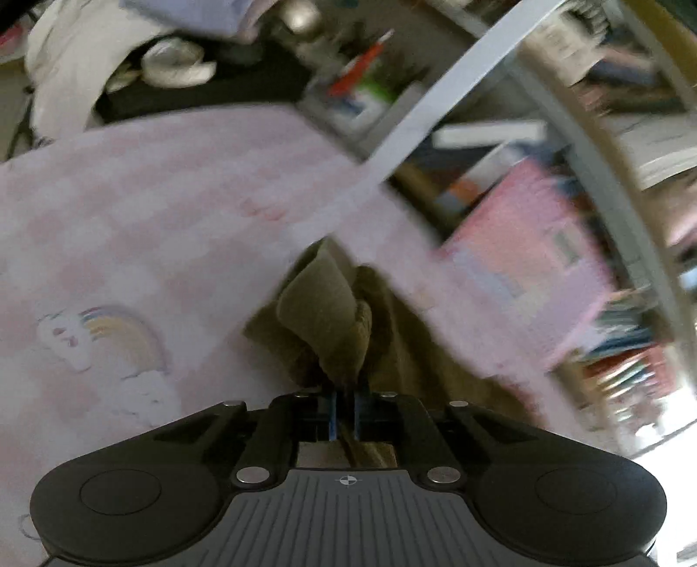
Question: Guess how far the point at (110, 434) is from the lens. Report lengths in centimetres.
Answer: 11.8cm

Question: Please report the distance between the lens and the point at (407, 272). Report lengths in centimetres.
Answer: 37.4cm

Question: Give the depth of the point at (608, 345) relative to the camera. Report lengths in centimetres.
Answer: 52.8cm

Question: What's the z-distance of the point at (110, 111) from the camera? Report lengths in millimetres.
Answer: 223mm

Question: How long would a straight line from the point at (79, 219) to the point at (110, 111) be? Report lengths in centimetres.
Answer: 16.5cm

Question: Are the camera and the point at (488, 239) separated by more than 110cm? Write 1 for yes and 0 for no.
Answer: 0

